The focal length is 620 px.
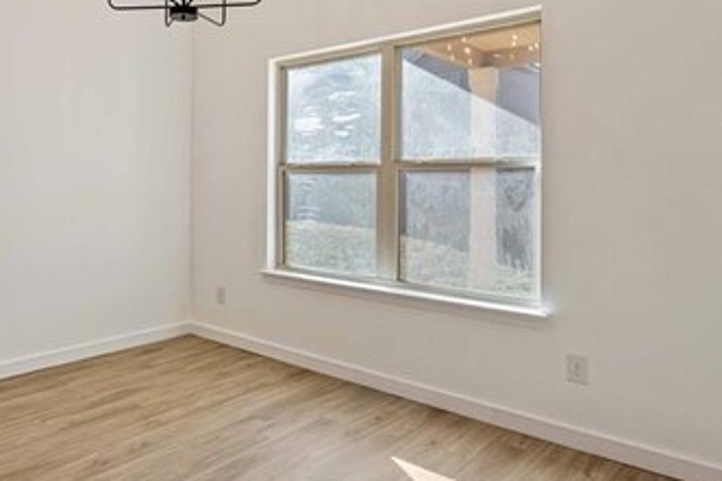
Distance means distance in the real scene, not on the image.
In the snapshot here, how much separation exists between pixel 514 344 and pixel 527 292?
0.87 ft

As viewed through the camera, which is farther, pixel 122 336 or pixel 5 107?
pixel 122 336

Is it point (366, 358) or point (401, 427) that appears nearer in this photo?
point (401, 427)

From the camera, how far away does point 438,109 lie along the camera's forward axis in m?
3.56

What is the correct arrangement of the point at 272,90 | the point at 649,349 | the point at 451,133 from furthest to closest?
the point at 272,90, the point at 451,133, the point at 649,349

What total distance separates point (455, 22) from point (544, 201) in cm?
104

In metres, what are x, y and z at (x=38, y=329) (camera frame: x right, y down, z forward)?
(-2.02, 0.56, 3.65)

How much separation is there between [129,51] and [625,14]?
118 inches

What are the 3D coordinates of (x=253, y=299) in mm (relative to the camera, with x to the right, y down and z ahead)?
(-769, 402, 4309)

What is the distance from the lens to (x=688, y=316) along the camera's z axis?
2.83 metres

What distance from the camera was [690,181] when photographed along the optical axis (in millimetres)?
2775

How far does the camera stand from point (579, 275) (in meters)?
3.07

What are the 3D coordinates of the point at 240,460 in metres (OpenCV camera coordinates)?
(-0.54, 0.94, 2.73)

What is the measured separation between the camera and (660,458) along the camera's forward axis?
9.60 feet

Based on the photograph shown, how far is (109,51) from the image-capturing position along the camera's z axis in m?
3.92

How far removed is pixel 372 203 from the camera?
12.7ft

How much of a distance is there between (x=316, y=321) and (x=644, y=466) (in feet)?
6.04

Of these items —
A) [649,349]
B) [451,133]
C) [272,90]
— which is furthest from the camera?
[272,90]

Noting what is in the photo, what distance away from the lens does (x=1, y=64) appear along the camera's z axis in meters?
3.30

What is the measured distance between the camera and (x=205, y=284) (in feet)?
15.1

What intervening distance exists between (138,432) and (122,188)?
72.8 inches

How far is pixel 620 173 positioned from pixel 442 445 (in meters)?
1.45
